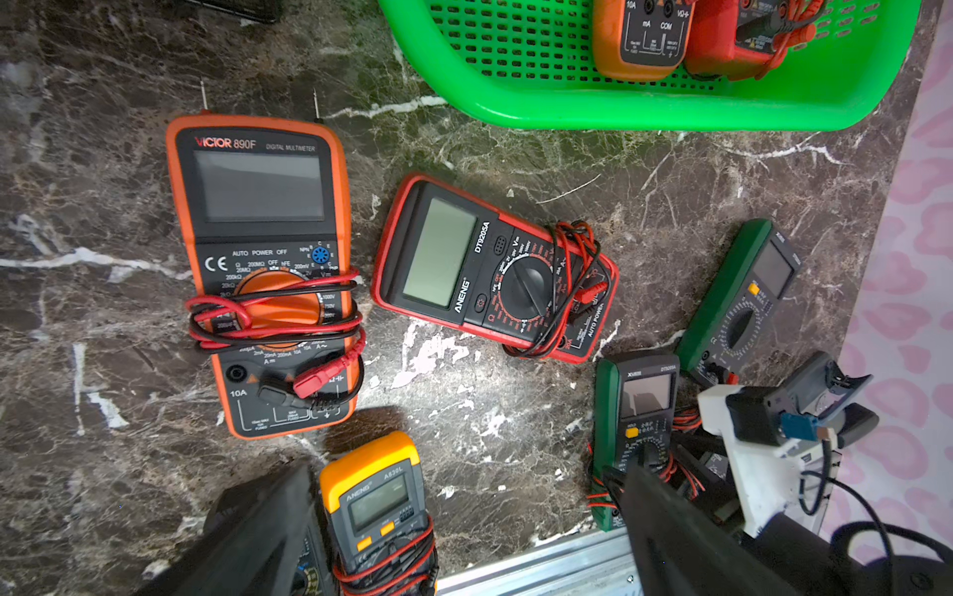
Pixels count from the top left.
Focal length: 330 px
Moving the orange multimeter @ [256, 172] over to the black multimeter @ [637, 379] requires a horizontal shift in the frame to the right.
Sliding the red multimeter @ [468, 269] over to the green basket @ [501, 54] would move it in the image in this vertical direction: up.
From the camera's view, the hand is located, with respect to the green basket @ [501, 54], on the left.
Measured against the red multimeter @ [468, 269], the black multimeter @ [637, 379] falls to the right in the image.
